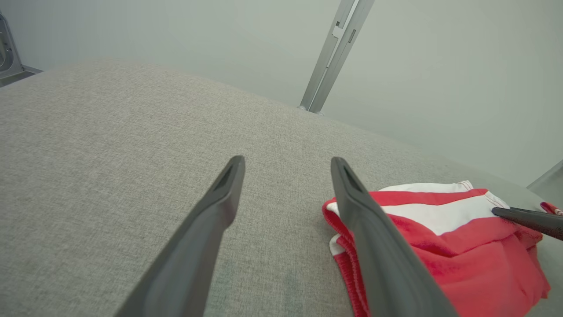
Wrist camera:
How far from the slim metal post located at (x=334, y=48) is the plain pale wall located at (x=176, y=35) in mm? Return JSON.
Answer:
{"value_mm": 460}
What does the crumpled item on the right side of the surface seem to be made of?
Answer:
It seems to be made of soft fabric.
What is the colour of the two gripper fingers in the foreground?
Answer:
Dark grey
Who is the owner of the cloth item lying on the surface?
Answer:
The photo cannot show this
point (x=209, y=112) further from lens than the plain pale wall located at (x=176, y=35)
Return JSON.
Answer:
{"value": false}
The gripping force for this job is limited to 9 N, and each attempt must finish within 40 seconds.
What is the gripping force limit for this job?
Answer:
9 N
